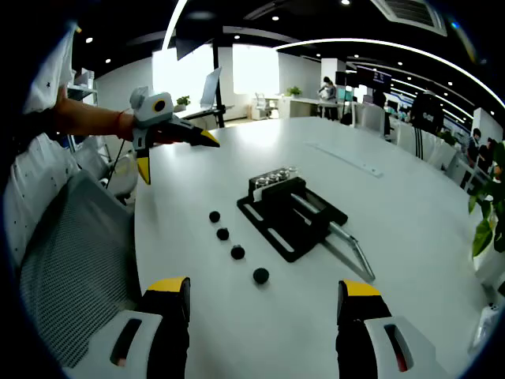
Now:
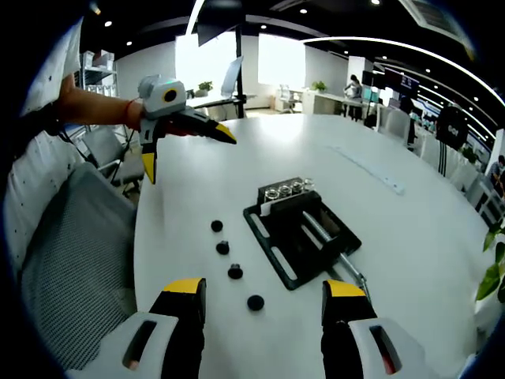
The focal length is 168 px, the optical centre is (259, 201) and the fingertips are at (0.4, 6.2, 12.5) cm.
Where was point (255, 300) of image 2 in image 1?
[260, 273]
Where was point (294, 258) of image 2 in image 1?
[289, 235]
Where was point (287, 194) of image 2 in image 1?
[275, 181]
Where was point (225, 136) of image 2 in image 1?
[209, 141]
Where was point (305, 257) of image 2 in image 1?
[299, 233]
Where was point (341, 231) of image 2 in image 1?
[327, 208]
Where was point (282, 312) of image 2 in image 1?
[286, 282]
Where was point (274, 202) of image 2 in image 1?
[264, 188]
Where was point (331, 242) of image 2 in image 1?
[318, 214]
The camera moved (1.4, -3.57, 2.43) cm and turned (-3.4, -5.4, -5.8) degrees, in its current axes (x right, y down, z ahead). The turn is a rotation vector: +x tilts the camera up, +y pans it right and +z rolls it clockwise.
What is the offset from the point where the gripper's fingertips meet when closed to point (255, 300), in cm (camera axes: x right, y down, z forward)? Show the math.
In image 1: (260, 273)
Lens distortion: too large to triangulate
Depth ≈ 15.9 cm
Right of the camera ≈ -0.5 cm
Down from the camera ≈ 10.7 cm
Offset = (right, down, depth) - fingertips = (-0.5, 10.7, 15.9) - (0.4, 6.2, 12.5) = (-0.9, 4.5, 3.4) cm
Between the fingers? no
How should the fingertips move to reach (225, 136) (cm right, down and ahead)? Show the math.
In image 1: (209, 141)
Lens distortion: too large to triangulate
Depth ≈ 29.4 cm
Right of the camera ≈ -6.5 cm
Down from the camera ≈ -12.2 cm
Offset = (right, down, depth) - fingertips = (-6.5, -12.2, 29.4) - (0.4, 6.2, 12.5) = (-6.9, -18.4, 16.9) cm
Between the fingers? no
